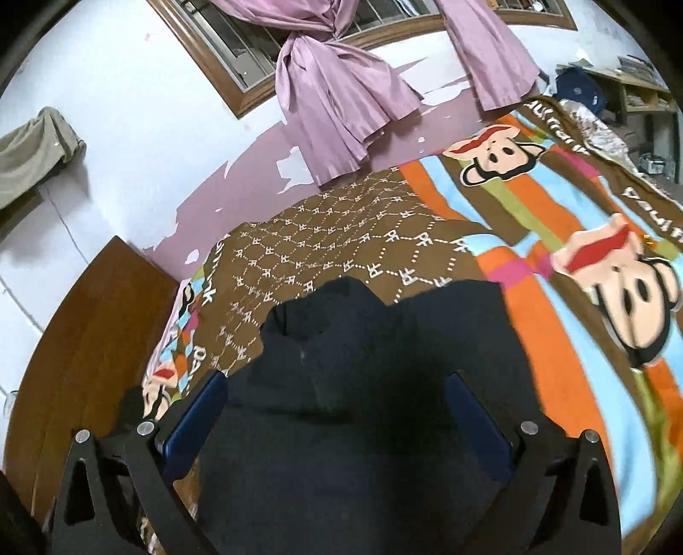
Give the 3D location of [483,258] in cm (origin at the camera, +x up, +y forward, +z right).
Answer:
(6.2, 35.8, 22.8)

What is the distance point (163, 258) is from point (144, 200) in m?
0.339

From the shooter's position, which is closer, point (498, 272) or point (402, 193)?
point (498, 272)

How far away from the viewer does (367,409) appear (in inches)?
11.24

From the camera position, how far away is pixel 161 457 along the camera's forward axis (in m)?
0.057

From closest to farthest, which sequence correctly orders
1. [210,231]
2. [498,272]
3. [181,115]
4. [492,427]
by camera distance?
[492,427] → [498,272] → [181,115] → [210,231]

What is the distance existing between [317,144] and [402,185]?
1.223 feet

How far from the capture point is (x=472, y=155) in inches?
26.13

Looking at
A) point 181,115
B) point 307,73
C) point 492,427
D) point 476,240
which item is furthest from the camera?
point 181,115

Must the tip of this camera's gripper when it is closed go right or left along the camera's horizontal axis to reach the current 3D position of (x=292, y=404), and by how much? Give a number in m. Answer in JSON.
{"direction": "left", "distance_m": 0.062}

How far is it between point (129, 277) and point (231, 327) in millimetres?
830

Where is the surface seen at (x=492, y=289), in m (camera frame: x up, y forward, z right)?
(0.011, 0.287, 0.195)

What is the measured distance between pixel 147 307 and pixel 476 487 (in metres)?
1.321

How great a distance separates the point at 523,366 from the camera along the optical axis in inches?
8.39

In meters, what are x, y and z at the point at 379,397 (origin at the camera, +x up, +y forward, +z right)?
(-0.117, 0.290, 0.051)

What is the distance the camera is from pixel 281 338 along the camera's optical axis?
0.399 m

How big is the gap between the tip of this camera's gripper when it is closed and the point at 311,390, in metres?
0.249

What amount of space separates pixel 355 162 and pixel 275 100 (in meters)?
0.383

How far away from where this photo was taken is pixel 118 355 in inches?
30.54

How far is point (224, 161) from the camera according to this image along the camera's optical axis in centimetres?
87.5

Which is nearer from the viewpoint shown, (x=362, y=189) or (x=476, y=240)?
(x=476, y=240)

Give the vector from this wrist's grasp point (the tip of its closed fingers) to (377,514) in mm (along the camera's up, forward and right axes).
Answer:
(-162, 49, 36)

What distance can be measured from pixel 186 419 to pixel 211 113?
3.525ft

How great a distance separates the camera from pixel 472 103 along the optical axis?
711 millimetres

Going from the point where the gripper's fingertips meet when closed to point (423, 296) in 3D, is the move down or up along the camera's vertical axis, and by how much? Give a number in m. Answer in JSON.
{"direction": "up", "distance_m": 0.039}

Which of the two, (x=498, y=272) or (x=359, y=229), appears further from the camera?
(x=359, y=229)

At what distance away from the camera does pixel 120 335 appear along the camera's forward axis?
2.691 feet
